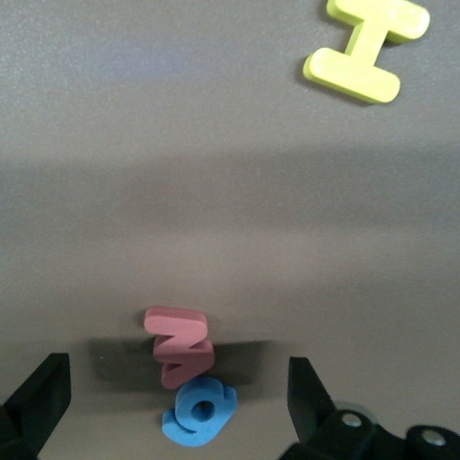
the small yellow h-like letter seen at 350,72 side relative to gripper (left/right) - Right
